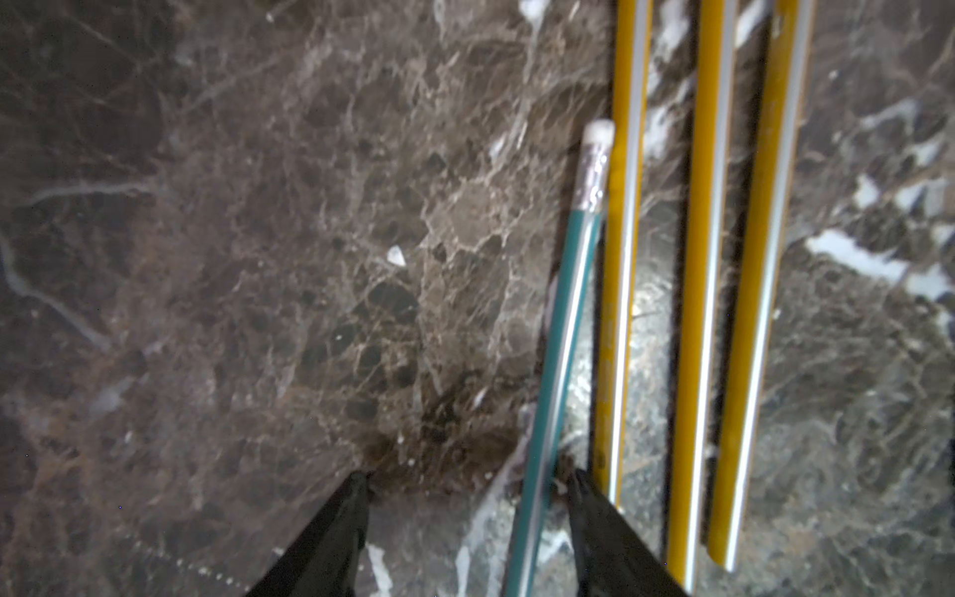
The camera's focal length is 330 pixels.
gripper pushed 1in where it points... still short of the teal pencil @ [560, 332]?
nope
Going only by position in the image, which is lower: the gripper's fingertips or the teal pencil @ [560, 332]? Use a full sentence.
In the image, the gripper's fingertips appear lower than the teal pencil @ [560, 332].
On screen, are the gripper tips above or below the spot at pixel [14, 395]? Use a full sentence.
The gripper tips appear below the spot at pixel [14, 395] in the photo.
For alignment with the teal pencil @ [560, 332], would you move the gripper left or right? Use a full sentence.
To line up with the teal pencil @ [560, 332], the gripper must shift right.
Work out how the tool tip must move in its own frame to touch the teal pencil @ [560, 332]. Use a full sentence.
Measured from the fingertips in the tool frame, the teal pencil @ [560, 332] lies 1.0in right, 1.6in up and 0.5in forward.
